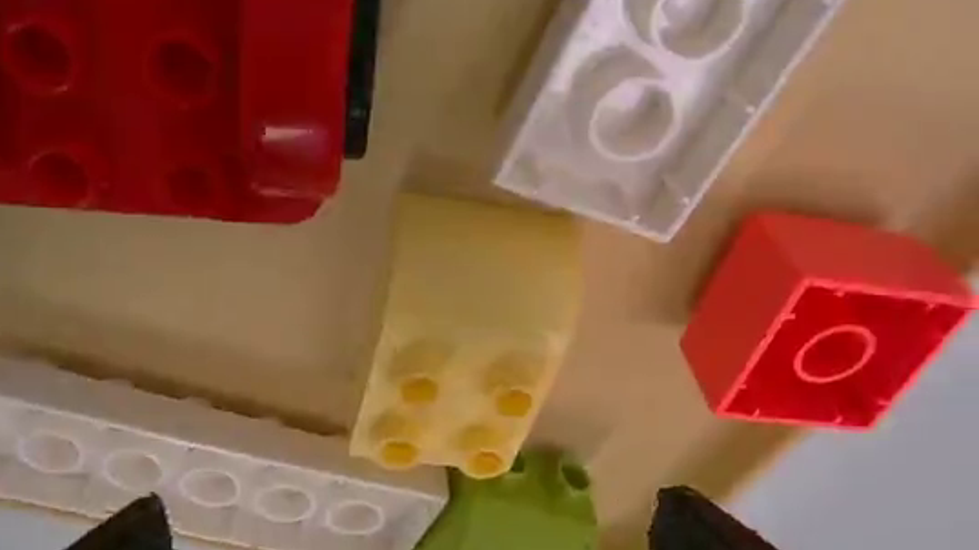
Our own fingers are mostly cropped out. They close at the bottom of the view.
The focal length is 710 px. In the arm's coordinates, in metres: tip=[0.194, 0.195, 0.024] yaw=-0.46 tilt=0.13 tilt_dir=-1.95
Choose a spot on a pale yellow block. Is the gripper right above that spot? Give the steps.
Pale yellow block: at (481, 295)
Going straight down, the gripper lands at: (413, 373)
Gap right in the picture ≈ 0.011 m
Gap up in the picture ≈ 0.014 m
Picture right, in the arm's axes = (cos(yaw), sin(yaw)) = (cos(-0.46), sin(-0.46)) = (0.896, -0.444)
Picture up, in the arm's axes = (-sin(yaw), cos(yaw)) = (0.444, 0.896)
Move = gap right × picture right + gap up × picture up = 0.011 × (0.896, -0.444) + 0.014 × (0.444, 0.896) = (0.016, 0.008) m
Target = tip + move = (0.194, 0.195) + (0.016, 0.008) = (0.210, 0.203) m
Distance to move = √(0.016² + 0.008²) = 0.018 m
Lined up (within 0.02 m)? 0.018 < 0.02, so yes
